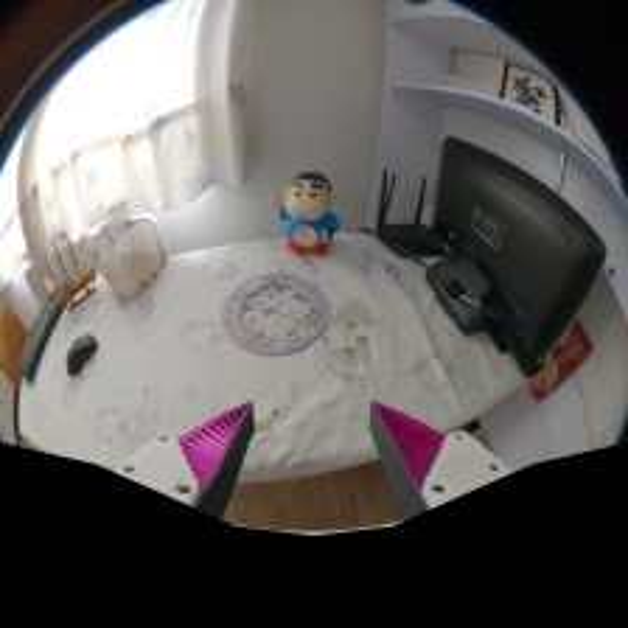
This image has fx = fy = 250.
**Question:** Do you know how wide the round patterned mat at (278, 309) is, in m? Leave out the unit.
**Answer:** 0.226

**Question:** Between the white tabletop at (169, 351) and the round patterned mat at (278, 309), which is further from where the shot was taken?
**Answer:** round patterned mat

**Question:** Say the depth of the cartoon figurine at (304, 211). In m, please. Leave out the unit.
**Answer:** 0.525

